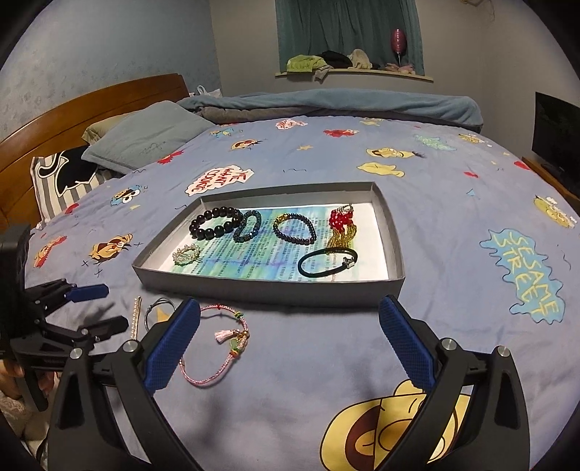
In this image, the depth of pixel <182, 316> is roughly 8.6 cm.
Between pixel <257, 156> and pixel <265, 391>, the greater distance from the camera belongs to pixel <257, 156>.
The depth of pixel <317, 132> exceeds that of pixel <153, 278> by 54.2 cm.
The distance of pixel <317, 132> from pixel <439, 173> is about 50.4 cm.
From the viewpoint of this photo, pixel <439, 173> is 38.1 cm away.
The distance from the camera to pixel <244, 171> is 51.5 cm.
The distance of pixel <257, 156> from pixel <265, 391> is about 57.4 cm.
